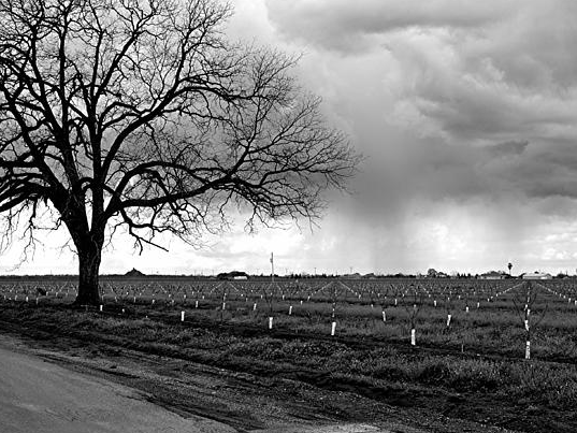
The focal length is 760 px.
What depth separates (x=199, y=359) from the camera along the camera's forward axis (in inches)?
728

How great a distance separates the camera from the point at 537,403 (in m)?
12.6

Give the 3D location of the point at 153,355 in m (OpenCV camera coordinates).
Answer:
(-3.44, 3.52, 19.38)

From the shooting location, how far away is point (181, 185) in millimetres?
31763

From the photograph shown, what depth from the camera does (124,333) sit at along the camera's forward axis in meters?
24.6

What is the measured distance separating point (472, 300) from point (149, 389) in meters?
39.0

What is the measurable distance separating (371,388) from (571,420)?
3.91 metres

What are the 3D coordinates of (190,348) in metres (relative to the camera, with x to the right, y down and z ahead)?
(-2.62, 3.54, 20.42)

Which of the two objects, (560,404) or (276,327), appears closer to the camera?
(560,404)

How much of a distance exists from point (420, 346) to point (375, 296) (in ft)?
122

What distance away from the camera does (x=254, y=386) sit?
14328 mm

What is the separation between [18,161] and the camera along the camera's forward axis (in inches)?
1266

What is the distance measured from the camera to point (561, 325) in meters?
26.8

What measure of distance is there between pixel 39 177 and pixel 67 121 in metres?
2.75

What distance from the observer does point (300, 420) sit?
10.9 meters

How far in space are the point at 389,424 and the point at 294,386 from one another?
3723mm

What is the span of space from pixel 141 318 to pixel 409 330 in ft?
36.2

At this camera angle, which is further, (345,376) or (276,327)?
(276,327)

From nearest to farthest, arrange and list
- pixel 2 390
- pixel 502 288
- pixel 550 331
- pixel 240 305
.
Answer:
1. pixel 2 390
2. pixel 550 331
3. pixel 240 305
4. pixel 502 288

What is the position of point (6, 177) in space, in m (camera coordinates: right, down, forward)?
(-11.88, -1.63, 31.98)

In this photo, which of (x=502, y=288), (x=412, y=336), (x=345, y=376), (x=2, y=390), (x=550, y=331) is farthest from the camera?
(x=502, y=288)

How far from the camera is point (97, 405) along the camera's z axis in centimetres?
1114

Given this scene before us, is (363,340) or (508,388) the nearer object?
(508,388)
